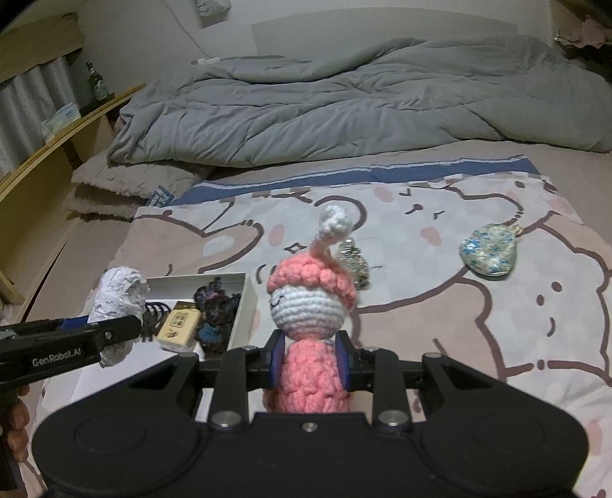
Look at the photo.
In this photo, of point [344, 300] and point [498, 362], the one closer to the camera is point [344, 300].
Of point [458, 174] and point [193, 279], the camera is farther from point [458, 174].
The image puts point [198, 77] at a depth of 75 centimetres.
